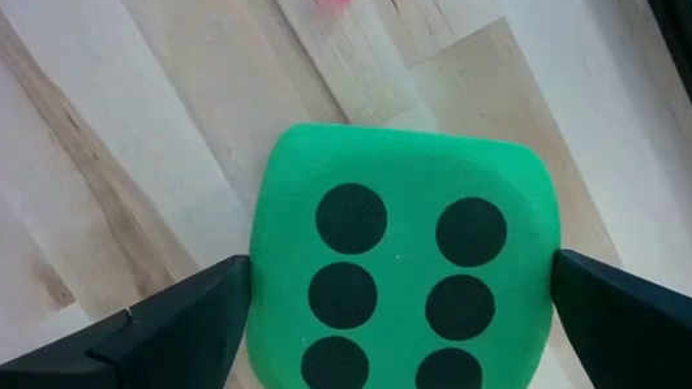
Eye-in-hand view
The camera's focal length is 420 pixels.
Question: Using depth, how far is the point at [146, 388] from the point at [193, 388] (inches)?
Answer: 0.6 in

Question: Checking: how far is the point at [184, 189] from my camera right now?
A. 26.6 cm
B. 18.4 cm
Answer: B

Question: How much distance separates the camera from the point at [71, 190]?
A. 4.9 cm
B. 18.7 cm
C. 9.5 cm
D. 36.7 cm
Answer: B

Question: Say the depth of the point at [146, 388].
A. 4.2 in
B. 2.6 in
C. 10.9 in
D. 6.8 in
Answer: B

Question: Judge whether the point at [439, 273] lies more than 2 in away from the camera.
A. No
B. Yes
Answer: B

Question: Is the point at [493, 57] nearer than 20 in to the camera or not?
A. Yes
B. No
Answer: A

